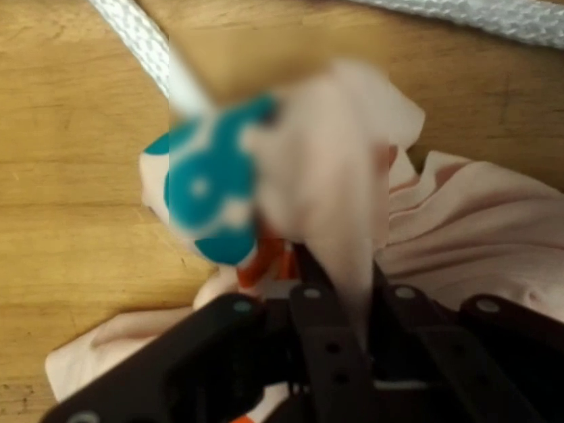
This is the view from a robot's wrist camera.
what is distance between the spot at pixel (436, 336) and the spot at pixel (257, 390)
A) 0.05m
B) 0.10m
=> A) 0.05m
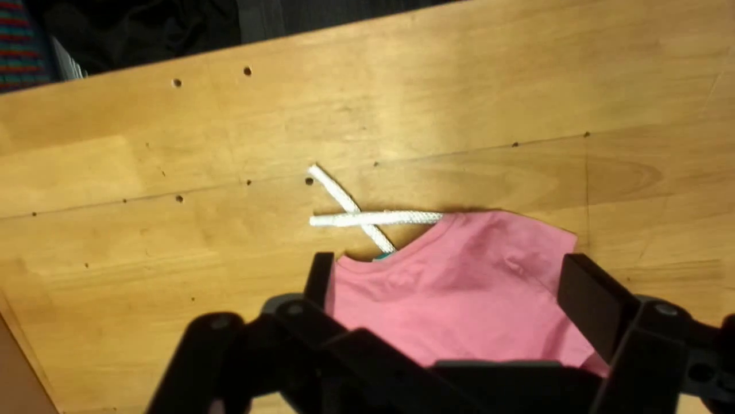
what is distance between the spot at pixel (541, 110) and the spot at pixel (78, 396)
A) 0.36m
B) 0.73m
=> B) 0.73m
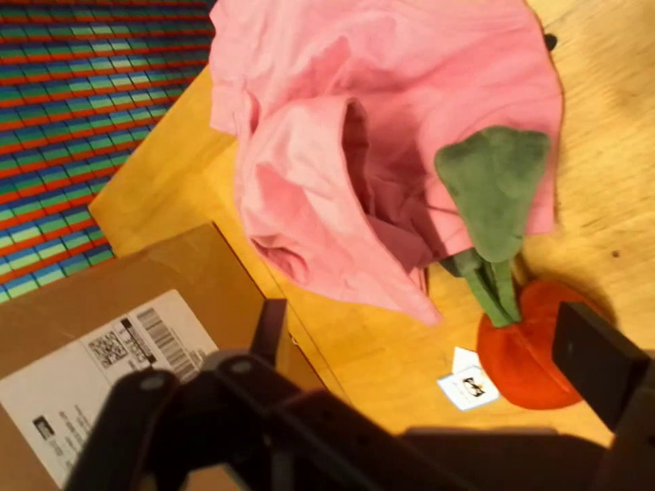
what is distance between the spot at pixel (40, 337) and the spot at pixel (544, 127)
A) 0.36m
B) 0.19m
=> A) 0.36m
